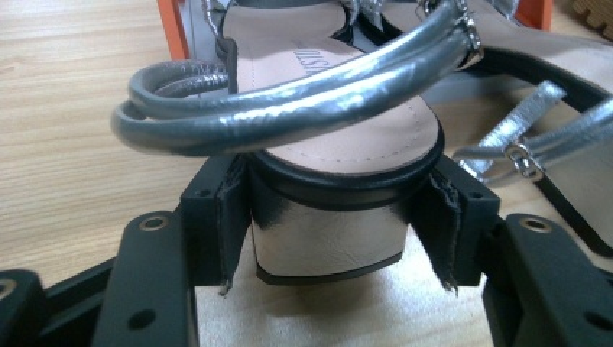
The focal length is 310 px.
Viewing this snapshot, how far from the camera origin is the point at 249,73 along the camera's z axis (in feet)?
0.326

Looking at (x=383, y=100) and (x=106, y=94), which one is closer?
(x=383, y=100)

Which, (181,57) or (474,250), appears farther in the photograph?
(181,57)

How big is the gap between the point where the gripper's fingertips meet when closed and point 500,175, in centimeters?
7.4

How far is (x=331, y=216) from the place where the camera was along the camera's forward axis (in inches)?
2.95

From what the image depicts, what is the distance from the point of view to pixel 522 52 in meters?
0.147

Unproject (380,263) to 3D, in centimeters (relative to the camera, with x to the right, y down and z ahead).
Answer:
(2.2, 2.7, 9.3)

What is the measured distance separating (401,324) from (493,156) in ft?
0.237

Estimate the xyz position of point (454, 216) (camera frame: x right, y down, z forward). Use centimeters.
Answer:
(3.5, 1.0, 7.4)

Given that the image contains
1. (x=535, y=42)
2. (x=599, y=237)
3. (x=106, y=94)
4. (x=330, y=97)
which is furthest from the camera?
(x=106, y=94)

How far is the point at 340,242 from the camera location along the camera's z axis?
81 mm

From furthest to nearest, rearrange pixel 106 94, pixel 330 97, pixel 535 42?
pixel 106 94
pixel 535 42
pixel 330 97

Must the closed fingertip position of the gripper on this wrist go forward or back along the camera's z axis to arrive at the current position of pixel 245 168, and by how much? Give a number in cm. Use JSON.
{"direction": "back", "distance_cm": 2.0}

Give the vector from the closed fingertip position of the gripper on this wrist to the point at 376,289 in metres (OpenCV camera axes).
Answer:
(0.022, 0.049, 0.011)

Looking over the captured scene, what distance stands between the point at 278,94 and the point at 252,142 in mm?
12

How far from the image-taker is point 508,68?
155 millimetres

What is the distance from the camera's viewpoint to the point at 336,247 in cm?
8.3

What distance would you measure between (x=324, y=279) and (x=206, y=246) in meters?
0.037

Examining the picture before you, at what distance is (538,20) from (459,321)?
0.686 ft

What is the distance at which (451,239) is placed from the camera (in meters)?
0.076

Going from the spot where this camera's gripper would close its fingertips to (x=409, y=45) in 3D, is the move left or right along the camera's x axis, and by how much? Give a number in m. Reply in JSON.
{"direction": "right", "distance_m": 0.020}

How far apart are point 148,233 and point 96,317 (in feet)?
0.061

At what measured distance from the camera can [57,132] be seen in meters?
0.166

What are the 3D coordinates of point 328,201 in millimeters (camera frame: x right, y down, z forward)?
(5, 6, 72)

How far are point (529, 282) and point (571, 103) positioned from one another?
110mm

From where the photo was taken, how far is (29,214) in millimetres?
136

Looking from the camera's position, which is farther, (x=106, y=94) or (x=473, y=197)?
(x=106, y=94)
